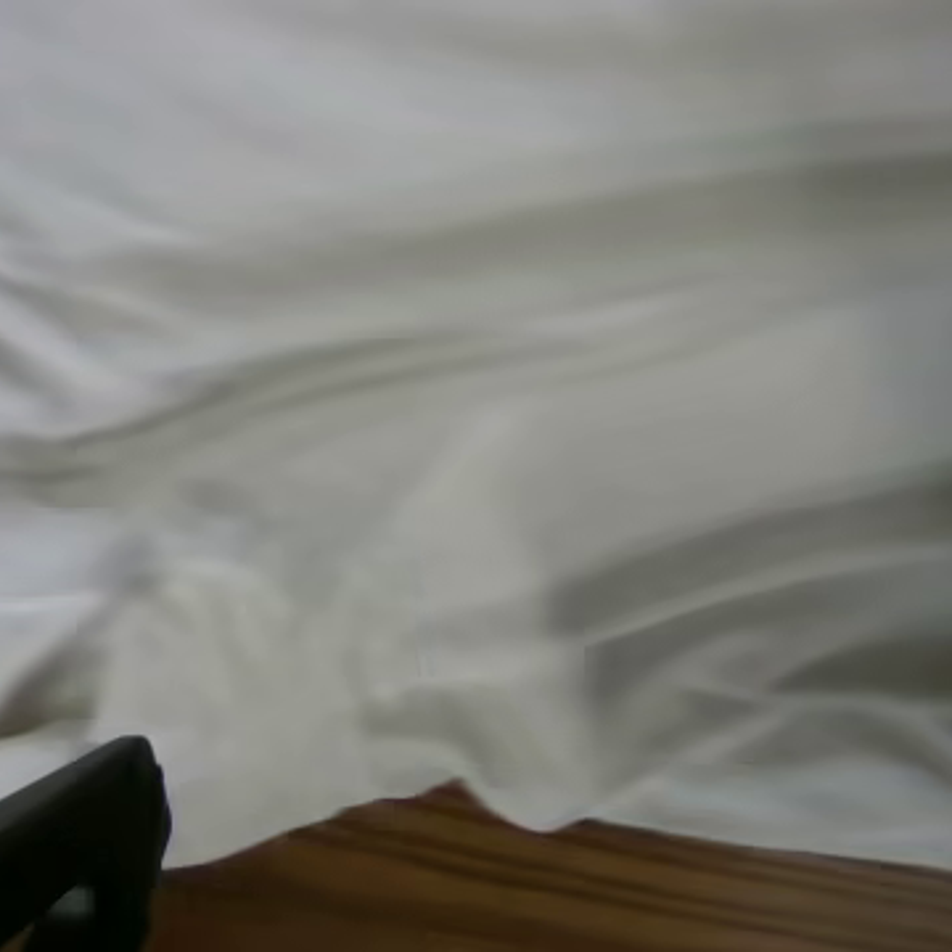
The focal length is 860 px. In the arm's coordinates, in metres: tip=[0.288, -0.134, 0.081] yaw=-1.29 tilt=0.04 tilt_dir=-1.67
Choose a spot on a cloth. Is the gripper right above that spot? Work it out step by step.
Cloth: pixel (641, 408)
Going straight down, the gripper lands at: (568, 440)
Offset right in the image ~ 0.015 m
Offset up in the image ~ 0.007 m
Image right, in the arm's axes = (cos(yaw), sin(yaw)) = (cos(-1.29), sin(-1.29)) = (0.277, -0.961)
Image up, in the arm's axes = (-sin(yaw), cos(yaw)) = (0.961, 0.277)
Move = offset right * image right + offset up * image up = 0.015 * (0.277, -0.961) + 0.007 * (0.961, 0.277) = (0.011, -0.012) m
Target = tip + move = (0.288, -0.134) + (0.011, -0.012) = (0.299, -0.146) m
Distance to move = sqrt(0.011**2 + (-0.012)**2) = 0.016 m
Lined up (within 0.02 m)? 0.016 < 0.02, so yes
